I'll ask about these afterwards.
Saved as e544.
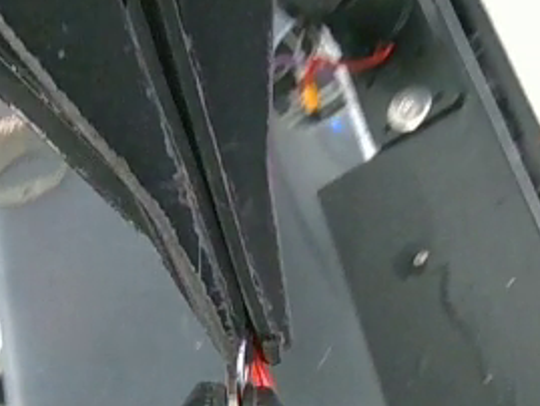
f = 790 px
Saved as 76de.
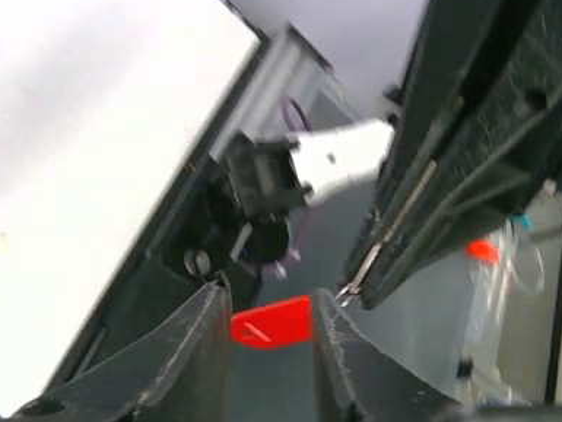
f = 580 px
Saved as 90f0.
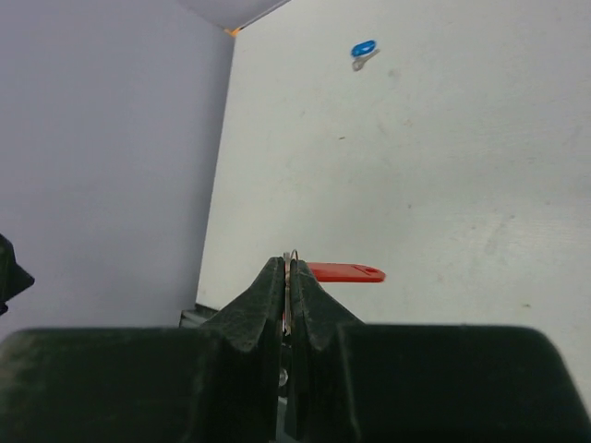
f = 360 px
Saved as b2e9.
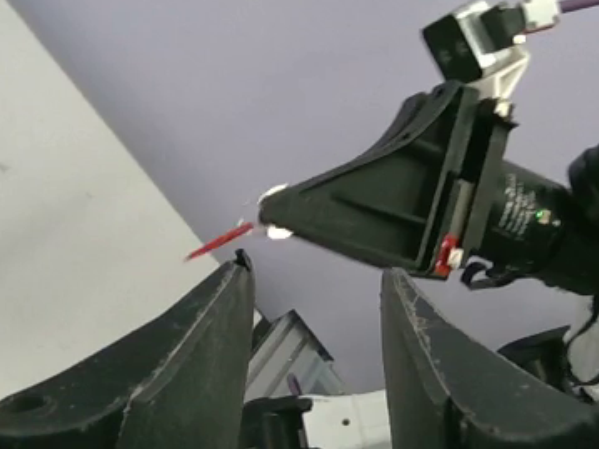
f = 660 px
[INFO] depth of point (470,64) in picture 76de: 7.1 inches
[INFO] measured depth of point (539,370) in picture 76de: 95.3 inches
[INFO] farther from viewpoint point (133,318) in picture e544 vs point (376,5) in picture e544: point (133,318) in picture e544
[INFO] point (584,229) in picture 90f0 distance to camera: 14.6 inches
